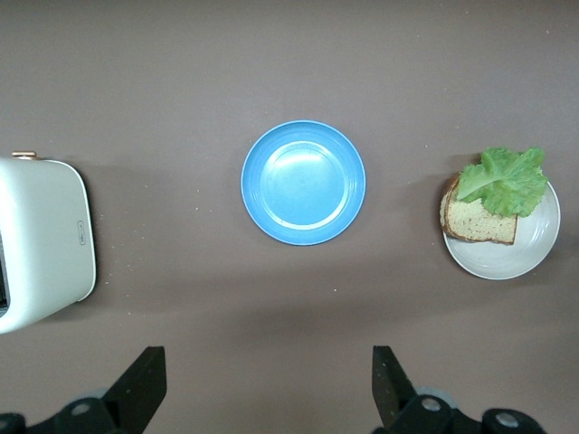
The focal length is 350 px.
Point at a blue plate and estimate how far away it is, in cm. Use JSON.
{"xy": [302, 174], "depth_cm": 57.5}
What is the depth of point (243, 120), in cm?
57.1
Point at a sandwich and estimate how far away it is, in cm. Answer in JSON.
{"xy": [498, 192], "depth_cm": 55.1}
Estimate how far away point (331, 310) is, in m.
0.605
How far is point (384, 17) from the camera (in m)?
0.562
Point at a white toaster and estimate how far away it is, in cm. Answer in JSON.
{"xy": [47, 248], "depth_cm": 45.7}
